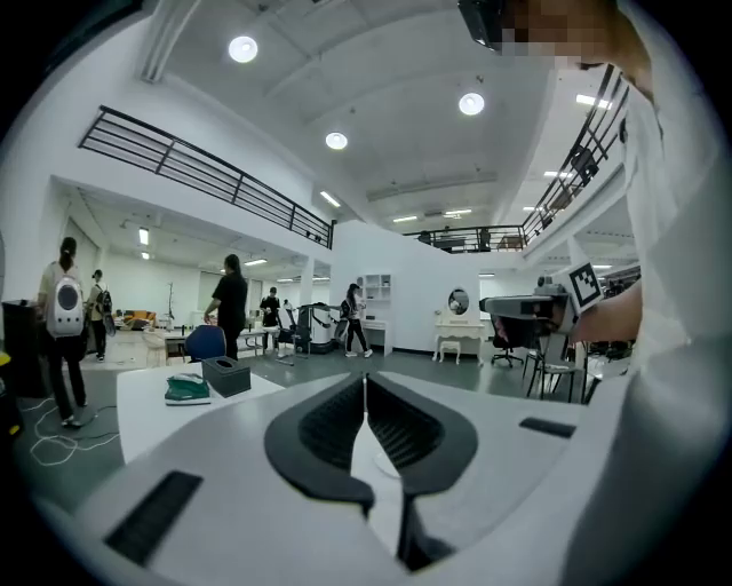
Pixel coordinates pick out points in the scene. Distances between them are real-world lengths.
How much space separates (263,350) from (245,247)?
248.4 cm

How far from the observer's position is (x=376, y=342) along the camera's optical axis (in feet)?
13.524

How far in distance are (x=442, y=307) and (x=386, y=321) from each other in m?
1.300

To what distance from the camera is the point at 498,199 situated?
17.859ft

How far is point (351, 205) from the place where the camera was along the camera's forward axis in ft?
19.865

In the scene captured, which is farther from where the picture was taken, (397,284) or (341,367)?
(397,284)

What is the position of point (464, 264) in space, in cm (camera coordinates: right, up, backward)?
(232.5, 55.4, -356.8)

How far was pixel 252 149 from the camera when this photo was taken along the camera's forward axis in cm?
272.3

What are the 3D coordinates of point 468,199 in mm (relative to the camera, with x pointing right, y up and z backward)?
(4436, 3769, -6101)

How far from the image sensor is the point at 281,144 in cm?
317.6

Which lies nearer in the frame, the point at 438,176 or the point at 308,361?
the point at 308,361

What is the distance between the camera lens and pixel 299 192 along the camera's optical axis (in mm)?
4107

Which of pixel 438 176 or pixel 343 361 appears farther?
pixel 438 176

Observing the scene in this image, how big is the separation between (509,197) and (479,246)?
248.1 cm

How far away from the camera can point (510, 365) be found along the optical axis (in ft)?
7.839

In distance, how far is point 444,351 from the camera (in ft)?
10.521

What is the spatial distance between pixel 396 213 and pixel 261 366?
818.1 cm
